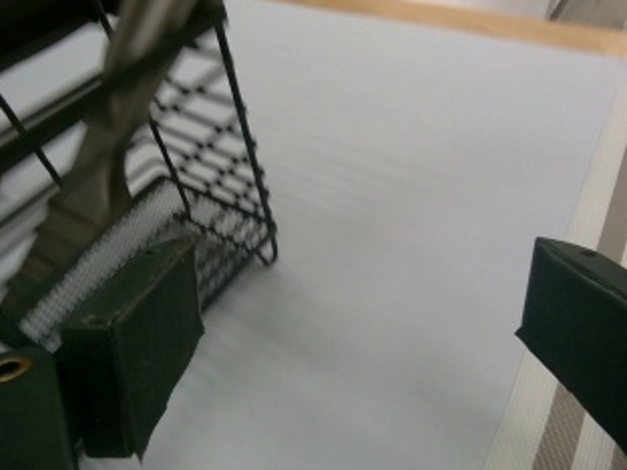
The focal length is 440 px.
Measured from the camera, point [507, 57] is 33.5 cm away.
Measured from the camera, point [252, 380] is 18.8 cm away.
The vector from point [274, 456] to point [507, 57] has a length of 32.6 cm.
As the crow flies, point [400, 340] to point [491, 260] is 6.4 cm.
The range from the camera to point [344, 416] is 17.4 cm.
